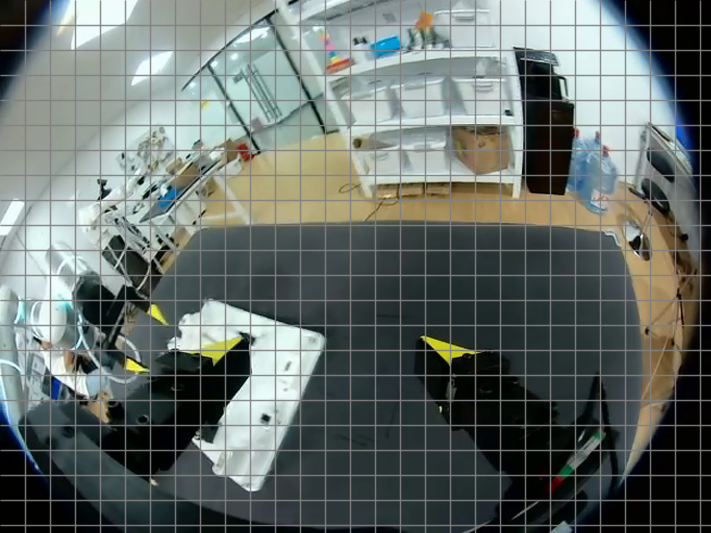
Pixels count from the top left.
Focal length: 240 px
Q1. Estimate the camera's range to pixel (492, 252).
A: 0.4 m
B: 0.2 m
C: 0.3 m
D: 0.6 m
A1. C: 0.3 m

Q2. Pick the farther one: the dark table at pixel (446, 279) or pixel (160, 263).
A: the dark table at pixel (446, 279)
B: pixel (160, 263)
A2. B: pixel (160, 263)

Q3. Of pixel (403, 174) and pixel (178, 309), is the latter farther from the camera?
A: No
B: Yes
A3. A: No

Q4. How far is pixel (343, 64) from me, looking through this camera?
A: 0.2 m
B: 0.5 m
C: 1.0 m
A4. C: 1.0 m

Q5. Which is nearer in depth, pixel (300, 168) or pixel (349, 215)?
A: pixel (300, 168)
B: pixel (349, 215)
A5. B: pixel (349, 215)

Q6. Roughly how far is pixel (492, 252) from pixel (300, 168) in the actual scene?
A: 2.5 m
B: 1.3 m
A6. A: 2.5 m

